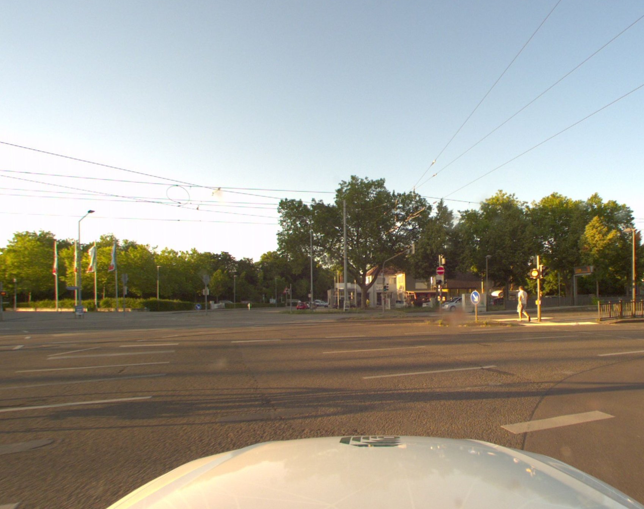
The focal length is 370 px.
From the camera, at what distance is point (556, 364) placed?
6.41 m

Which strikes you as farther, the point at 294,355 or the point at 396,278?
the point at 396,278

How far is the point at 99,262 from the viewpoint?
68.2m

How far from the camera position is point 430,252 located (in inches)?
1538

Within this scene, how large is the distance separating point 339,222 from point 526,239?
22.0m

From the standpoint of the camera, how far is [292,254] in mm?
47316

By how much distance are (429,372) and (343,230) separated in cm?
4118

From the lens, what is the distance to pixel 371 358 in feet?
24.3

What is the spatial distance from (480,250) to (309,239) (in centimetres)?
2357

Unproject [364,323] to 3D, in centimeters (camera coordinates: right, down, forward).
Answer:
(186, 291, 1537)

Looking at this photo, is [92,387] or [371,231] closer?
[92,387]

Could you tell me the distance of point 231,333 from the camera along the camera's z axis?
12.4 meters

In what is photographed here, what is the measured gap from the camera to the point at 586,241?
32226mm

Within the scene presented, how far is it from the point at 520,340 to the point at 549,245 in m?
49.6

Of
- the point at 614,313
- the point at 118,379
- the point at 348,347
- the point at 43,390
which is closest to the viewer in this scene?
the point at 43,390

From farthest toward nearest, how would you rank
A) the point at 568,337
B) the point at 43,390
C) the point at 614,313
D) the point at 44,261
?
the point at 44,261
the point at 614,313
the point at 568,337
the point at 43,390

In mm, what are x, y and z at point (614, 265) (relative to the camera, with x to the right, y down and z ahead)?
(44971, 1404, 51887)

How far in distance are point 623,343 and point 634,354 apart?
64.7 inches

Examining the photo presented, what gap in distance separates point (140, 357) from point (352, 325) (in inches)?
322

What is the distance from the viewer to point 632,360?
6.65 meters

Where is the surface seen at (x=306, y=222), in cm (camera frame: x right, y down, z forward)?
(-161, -372, 4578)

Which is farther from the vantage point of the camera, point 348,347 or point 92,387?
point 348,347

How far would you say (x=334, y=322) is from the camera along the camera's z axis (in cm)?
1596
